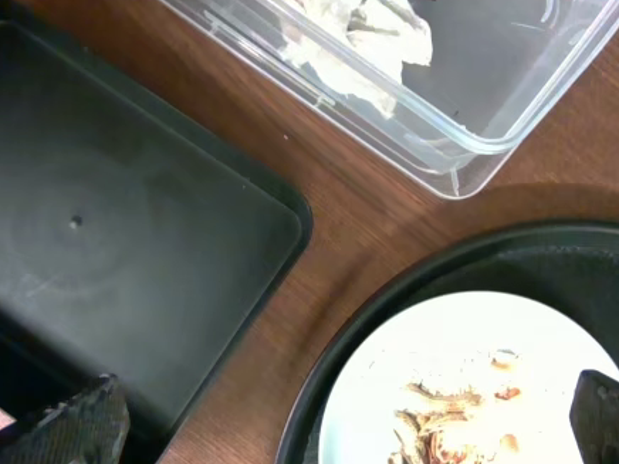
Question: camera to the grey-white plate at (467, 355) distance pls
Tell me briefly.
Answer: About 27.2 cm from the camera.

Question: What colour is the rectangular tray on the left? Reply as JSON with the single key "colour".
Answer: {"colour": "black"}

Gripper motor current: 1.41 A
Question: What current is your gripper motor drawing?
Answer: 1.41 A

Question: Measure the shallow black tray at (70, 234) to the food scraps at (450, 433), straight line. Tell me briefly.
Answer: It comes to 26.7 cm.

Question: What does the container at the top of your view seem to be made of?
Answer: It seems to be made of clear plastic.

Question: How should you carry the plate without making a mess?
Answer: Keep it level so nothing slides off.

